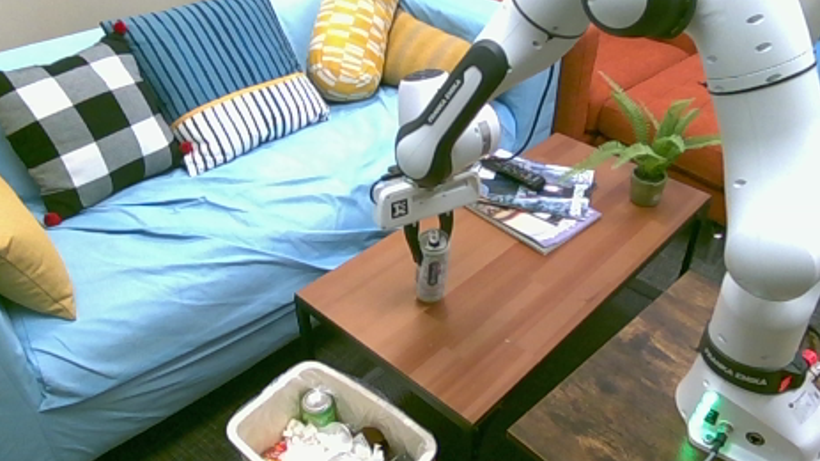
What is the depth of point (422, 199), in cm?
119.3
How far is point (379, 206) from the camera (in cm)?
115.8
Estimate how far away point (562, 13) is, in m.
0.846
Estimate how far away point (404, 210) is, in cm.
118.1
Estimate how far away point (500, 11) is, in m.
0.902
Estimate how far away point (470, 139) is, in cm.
103.0
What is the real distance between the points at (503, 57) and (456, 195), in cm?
37.6
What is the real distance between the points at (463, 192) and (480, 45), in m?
0.372
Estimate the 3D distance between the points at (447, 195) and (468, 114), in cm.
29.7
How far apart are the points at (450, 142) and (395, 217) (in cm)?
24.9
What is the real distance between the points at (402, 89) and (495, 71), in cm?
23.8
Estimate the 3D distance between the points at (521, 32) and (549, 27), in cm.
3.6
